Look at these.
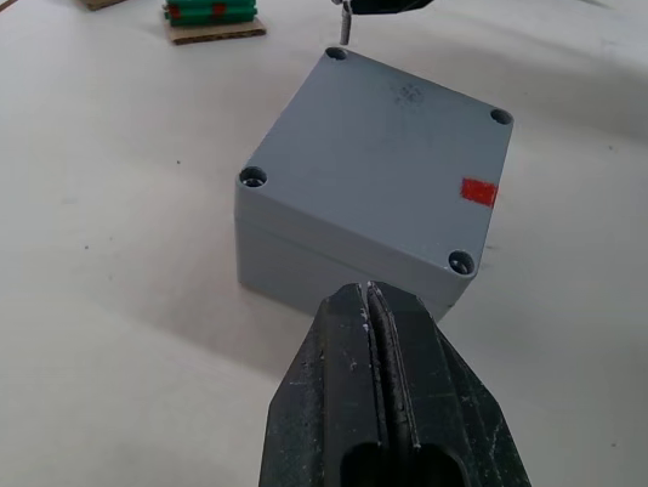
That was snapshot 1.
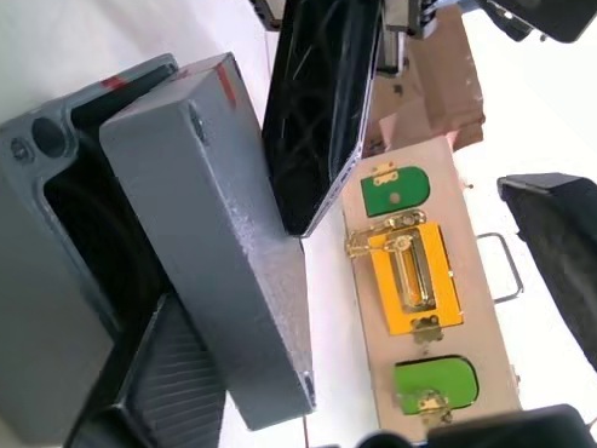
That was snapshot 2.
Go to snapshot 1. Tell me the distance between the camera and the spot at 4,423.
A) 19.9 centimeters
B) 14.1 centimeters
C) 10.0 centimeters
B) 14.1 centimeters
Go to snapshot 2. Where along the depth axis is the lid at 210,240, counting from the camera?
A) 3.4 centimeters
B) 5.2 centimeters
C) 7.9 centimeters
C) 7.9 centimeters
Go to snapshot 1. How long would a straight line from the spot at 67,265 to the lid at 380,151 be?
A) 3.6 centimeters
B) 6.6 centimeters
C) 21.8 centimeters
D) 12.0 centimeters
D) 12.0 centimeters
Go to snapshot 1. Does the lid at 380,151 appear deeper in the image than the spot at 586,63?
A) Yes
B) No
B) No
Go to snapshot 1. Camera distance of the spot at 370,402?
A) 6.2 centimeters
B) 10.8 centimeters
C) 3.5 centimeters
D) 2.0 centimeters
A) 6.2 centimeters
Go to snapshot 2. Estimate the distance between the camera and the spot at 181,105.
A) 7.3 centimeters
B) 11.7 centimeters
A) 7.3 centimeters
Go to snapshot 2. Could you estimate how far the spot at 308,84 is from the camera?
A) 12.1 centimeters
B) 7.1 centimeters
A) 12.1 centimeters
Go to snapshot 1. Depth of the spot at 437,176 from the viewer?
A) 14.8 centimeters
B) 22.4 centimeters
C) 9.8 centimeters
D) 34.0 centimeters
A) 14.8 centimeters
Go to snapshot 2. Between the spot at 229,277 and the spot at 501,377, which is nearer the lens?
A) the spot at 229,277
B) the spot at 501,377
A) the spot at 229,277
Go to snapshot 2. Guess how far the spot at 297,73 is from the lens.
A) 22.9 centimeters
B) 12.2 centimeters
B) 12.2 centimeters
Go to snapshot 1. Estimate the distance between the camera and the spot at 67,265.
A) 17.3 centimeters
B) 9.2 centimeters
A) 17.3 centimeters
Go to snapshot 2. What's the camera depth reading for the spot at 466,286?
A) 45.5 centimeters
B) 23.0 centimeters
A) 45.5 centimeters
